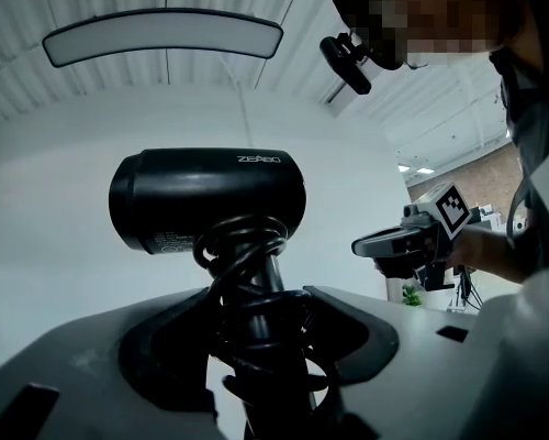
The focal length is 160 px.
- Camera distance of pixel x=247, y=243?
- It's roughly 4.1 in from the lens.
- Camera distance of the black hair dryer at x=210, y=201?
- It's roughly 3.9 in from the lens.
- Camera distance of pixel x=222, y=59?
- It's roughly 29.4 in from the lens.
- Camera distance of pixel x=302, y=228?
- It's roughly 40.4 in from the lens.
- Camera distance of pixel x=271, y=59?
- It's roughly 34.7 in from the lens.
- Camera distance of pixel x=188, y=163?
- It's roughly 3.8 in from the lens.
